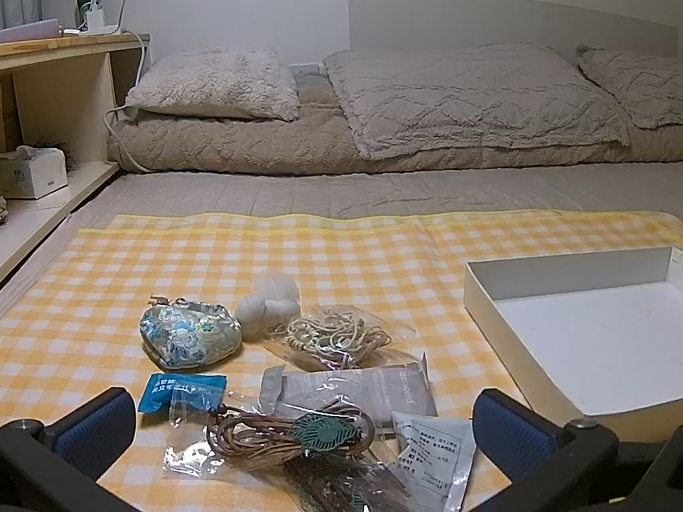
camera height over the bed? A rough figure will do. The camera is at 11 in.
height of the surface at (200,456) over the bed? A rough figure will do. Its height is 0 in.
